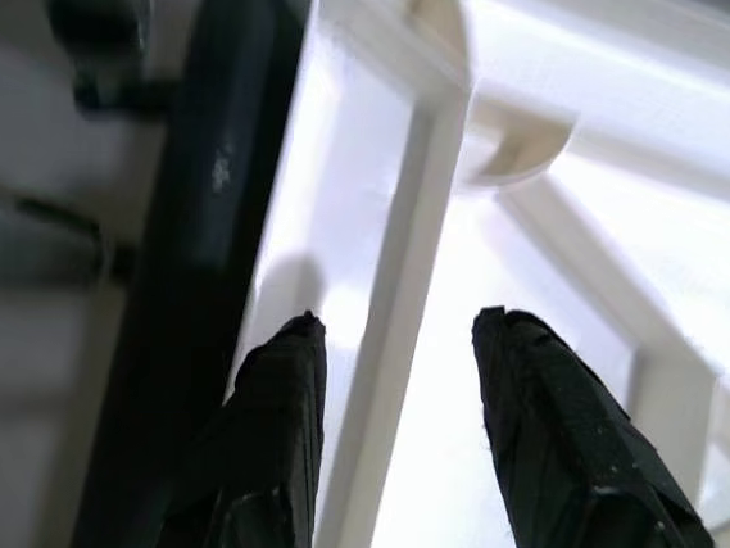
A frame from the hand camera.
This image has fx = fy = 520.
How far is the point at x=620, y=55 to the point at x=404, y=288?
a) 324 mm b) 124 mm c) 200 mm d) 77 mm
b) 124 mm
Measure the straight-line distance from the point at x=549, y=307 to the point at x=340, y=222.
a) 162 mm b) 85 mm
b) 85 mm
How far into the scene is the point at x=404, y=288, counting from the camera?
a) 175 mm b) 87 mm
a) 175 mm
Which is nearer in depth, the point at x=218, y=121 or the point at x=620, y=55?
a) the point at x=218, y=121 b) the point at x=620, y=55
a) the point at x=218, y=121
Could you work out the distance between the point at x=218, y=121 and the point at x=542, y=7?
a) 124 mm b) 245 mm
a) 124 mm
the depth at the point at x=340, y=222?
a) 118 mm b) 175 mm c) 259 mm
b) 175 mm
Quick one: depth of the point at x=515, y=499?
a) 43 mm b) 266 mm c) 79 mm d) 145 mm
c) 79 mm
